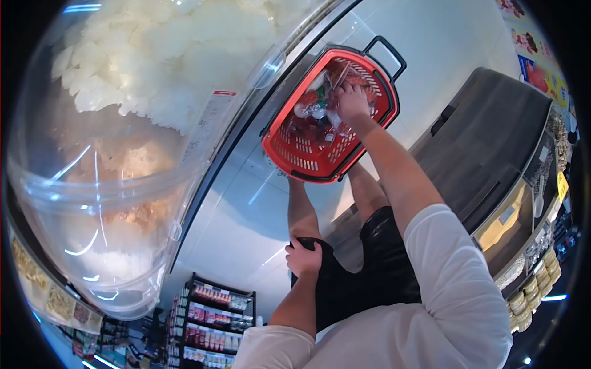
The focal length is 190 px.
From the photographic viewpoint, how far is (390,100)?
0.524 metres

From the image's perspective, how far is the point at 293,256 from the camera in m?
0.577

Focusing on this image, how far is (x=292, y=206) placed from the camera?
83.0 cm

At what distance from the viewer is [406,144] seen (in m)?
0.997

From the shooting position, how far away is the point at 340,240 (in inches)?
47.54

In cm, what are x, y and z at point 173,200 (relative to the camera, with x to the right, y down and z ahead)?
(-25.4, 2.6, 33.8)

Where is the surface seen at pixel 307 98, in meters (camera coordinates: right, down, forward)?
(0.047, -0.322, 0.625)

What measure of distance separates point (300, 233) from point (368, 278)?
0.282 metres

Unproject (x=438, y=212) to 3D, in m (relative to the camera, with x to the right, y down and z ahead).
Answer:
(0.195, 0.033, 0.200)

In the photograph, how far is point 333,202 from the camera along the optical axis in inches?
49.43

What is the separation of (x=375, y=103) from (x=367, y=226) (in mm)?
444

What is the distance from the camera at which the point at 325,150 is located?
794 mm

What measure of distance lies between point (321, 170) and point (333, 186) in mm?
470

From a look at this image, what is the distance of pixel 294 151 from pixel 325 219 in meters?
0.679

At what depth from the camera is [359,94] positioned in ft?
1.507

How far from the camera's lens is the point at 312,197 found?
46.71 inches

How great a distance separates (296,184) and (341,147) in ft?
0.966

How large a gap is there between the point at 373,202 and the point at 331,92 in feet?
1.357
